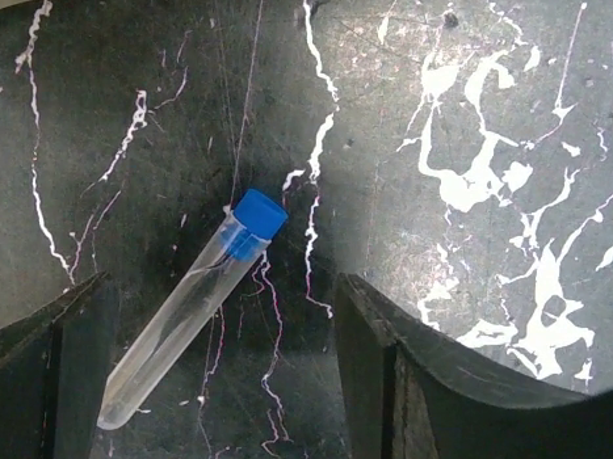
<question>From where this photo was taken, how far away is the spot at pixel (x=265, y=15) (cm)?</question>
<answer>around 14.4 cm</answer>
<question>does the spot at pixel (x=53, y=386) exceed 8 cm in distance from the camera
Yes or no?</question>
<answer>yes</answer>
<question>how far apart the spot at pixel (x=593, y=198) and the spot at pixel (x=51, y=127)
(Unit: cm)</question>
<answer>around 14.9 cm</answer>
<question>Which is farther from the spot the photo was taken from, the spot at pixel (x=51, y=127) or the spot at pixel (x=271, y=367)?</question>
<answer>the spot at pixel (x=271, y=367)</answer>
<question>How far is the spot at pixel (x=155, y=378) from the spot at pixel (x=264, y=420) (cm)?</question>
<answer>around 3.6 cm</answer>
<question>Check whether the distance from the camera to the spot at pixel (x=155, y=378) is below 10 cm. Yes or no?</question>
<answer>no</answer>
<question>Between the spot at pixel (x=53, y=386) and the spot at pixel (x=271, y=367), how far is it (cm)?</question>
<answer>around 8.3 cm</answer>
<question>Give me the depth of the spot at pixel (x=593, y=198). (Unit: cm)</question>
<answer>around 16.2 cm</answer>
